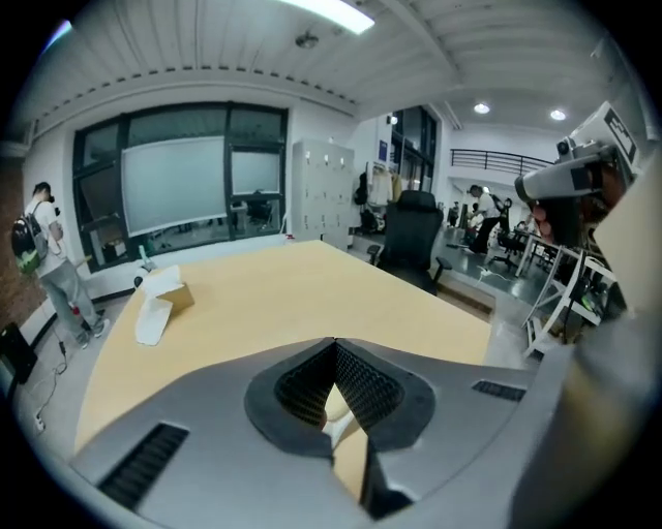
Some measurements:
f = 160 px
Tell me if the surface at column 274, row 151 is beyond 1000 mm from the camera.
Yes
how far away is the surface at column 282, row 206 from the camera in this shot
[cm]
258.0 cm
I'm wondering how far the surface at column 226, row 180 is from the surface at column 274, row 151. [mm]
904 mm
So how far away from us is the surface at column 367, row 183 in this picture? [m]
2.788 m
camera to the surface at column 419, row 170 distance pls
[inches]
184.2 in
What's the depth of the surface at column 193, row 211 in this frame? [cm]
178.6 cm
